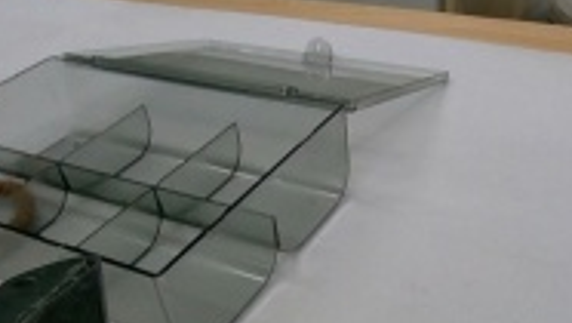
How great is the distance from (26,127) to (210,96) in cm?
11.1

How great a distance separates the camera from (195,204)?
279 mm

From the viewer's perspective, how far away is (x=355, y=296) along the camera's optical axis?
0.820 feet

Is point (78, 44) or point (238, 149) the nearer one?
point (238, 149)

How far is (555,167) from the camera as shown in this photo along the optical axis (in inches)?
11.94

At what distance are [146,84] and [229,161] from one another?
6.0cm

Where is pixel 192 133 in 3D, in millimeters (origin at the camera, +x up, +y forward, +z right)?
(13, 349, -46)

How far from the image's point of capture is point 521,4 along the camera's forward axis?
1.912m

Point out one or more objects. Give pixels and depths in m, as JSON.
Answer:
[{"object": "box", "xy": [112, 195], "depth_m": 0.308}]

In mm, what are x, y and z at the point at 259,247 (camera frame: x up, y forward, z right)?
(-33, 258, -10)

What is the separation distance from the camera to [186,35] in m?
0.511

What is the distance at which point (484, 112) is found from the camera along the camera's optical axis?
35.6 cm

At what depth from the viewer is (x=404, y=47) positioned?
442mm

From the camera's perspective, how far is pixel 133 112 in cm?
35.4

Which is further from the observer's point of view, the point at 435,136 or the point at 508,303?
the point at 435,136

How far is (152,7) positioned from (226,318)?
391mm

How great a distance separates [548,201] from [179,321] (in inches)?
6.50

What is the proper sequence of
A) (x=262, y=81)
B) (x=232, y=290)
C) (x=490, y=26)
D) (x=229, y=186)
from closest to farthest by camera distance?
1. (x=232, y=290)
2. (x=229, y=186)
3. (x=262, y=81)
4. (x=490, y=26)
